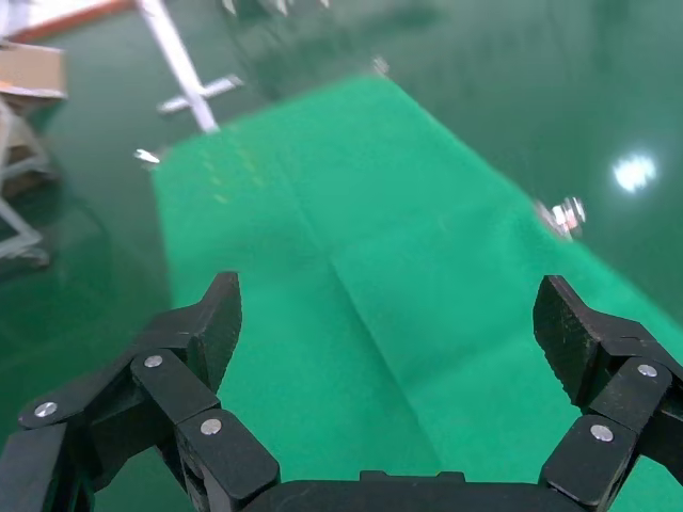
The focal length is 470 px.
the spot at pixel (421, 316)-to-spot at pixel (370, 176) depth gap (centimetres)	23.0
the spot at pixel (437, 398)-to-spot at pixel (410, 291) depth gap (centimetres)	12.7
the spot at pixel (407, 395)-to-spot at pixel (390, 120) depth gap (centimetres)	39.8
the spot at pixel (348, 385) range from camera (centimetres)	65.1
